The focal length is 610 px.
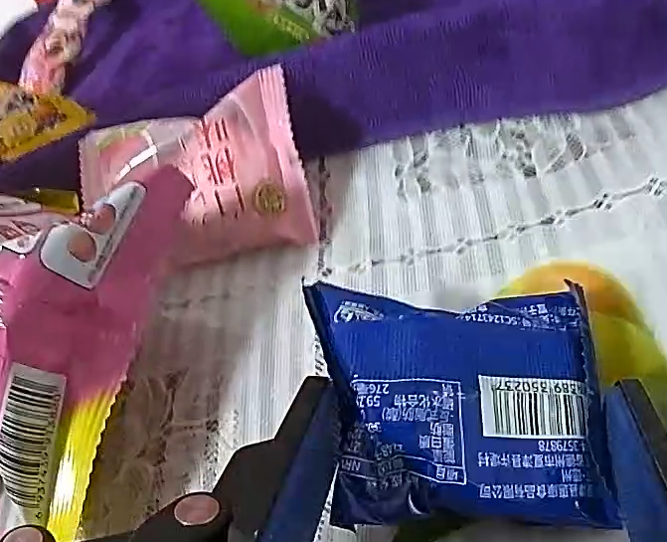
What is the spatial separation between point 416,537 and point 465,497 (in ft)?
0.063

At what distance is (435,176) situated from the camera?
0.586 feet

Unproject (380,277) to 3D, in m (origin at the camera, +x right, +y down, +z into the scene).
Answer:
(0.012, 0.002, 0.163)

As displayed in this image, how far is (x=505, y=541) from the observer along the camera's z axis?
4.21 inches

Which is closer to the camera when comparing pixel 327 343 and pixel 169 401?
pixel 327 343

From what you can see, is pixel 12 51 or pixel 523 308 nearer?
pixel 523 308

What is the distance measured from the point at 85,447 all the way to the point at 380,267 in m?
0.090

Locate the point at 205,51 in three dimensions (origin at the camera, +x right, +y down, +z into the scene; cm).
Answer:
(-6.6, -10.4, 28.2)

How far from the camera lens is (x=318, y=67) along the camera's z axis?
0.178m

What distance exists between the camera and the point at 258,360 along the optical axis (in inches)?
6.32

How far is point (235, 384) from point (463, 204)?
3.14 inches

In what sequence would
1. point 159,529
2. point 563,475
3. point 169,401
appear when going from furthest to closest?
point 169,401, point 563,475, point 159,529

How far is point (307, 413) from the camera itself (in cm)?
10.4

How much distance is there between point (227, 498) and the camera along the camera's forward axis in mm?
85

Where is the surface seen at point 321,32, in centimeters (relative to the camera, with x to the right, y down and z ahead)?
(-0.6, -8.0, 19.7)

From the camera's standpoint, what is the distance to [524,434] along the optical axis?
0.103 meters

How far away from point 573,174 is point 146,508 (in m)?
0.145

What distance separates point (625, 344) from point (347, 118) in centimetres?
11.0

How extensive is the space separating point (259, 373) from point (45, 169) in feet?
0.396

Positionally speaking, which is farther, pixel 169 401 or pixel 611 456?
pixel 169 401

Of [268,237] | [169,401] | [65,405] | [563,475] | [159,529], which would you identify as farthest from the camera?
[268,237]

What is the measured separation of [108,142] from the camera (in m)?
0.187

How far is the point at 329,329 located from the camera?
11.5cm
